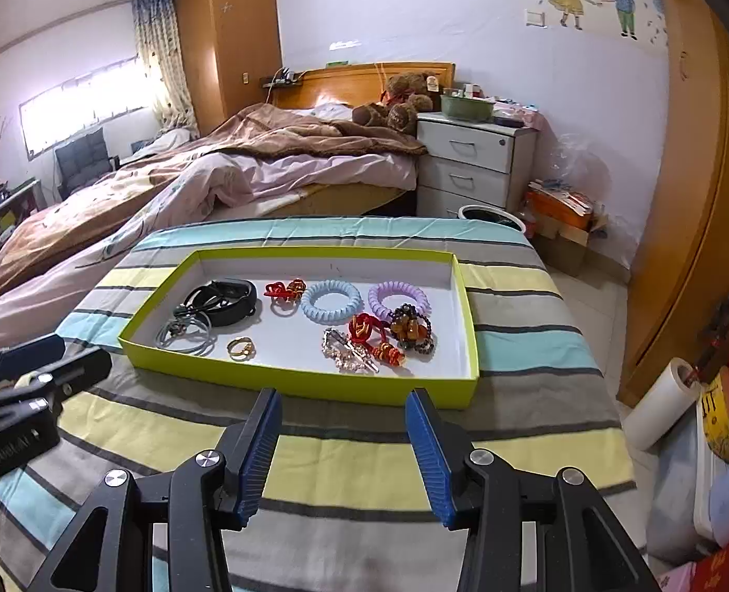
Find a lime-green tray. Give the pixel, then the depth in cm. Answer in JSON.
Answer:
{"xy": [292, 378], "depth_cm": 19.4}

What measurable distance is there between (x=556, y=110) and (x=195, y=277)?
1.549 m

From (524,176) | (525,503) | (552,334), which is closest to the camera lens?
(525,503)

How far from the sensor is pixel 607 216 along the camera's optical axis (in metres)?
1.124

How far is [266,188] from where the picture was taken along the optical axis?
0.873 metres

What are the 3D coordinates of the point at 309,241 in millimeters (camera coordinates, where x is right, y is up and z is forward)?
(-68, 69, 390)

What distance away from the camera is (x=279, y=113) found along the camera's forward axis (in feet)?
5.779

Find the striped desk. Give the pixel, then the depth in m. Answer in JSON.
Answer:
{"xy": [354, 461], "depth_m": 0.173}

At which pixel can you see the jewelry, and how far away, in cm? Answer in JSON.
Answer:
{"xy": [380, 331], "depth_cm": 25.7}

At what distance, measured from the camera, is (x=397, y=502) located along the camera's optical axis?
152mm

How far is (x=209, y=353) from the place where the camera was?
0.789 feet

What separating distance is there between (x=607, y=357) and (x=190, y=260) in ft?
3.970

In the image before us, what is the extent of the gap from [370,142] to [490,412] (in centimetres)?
112.5

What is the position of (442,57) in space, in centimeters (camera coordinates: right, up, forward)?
(43.3, 125.9, 130.7)

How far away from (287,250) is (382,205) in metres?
0.962

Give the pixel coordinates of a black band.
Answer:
(229, 300)

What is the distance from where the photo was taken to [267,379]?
199 millimetres

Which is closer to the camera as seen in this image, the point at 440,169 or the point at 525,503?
the point at 525,503

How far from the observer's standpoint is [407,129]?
3.796 ft

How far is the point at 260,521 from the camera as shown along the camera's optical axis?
0.139 meters

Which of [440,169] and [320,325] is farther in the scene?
[440,169]
